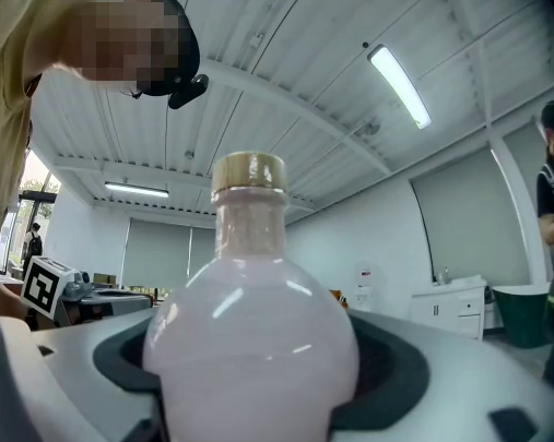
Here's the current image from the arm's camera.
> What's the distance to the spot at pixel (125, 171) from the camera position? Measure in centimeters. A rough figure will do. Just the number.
186
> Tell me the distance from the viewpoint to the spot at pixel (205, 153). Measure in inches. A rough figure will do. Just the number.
81
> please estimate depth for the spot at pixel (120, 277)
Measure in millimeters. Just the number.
2703
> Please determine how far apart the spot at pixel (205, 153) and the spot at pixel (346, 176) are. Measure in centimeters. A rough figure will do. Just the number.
245
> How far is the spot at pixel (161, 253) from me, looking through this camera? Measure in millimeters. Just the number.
3499
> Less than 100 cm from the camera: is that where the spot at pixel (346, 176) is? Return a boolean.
false
